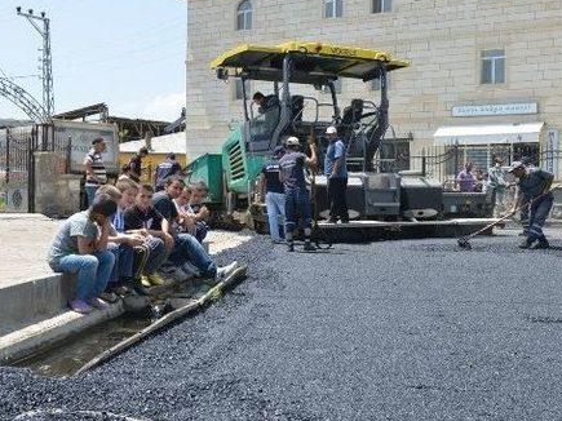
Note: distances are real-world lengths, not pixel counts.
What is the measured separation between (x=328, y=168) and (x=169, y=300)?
447 centimetres

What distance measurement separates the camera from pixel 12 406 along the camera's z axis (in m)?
4.50

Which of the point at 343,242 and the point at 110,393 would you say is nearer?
the point at 110,393

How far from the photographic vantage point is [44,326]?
6.37m

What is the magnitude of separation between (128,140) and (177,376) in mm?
34895

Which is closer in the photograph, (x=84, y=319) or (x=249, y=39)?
(x=84, y=319)

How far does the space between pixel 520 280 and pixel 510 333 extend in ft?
8.41

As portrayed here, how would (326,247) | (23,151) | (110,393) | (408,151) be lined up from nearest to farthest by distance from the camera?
(110,393)
(326,247)
(23,151)
(408,151)

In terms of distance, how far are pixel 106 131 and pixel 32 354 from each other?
1964 centimetres

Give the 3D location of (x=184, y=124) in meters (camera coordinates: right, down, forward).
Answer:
(-4.21, -3.73, 39.89)

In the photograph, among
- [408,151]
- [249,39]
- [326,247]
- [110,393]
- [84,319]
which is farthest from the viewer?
[249,39]

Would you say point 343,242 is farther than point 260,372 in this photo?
Yes

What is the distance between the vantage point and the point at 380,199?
12204 mm

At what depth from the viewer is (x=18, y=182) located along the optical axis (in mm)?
19077

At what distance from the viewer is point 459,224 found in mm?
12786

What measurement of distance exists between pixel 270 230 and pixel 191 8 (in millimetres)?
24445

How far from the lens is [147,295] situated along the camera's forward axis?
7.87 metres

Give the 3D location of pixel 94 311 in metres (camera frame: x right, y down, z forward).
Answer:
(-1.43, 0.78, 7.03)

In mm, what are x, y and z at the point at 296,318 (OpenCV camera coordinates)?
(118, 821, 6947)

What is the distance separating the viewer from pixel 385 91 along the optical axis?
13251mm

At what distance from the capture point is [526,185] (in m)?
11.9

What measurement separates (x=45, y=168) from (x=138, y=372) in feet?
44.5

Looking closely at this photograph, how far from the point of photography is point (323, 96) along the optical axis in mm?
13558
